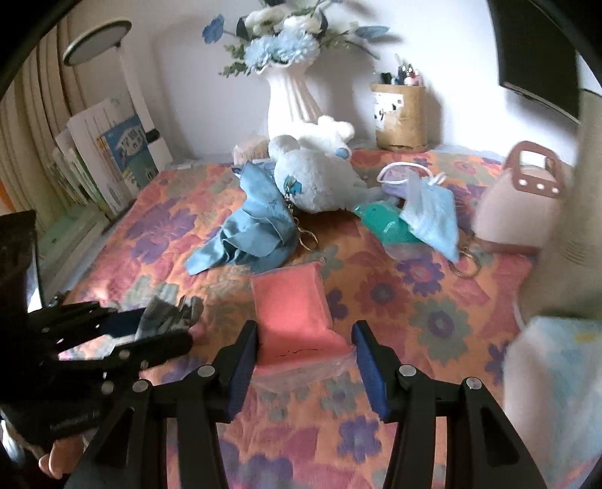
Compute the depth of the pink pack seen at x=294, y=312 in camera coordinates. around 10.9 cm
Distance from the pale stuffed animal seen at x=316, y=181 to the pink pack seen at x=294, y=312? around 10.9 cm
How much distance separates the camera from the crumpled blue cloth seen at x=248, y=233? around 19.3 cm
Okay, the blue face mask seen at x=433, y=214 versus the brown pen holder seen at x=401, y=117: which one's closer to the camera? the blue face mask
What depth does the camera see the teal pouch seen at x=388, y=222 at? around 16.4 cm
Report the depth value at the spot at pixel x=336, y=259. around 19.2 cm
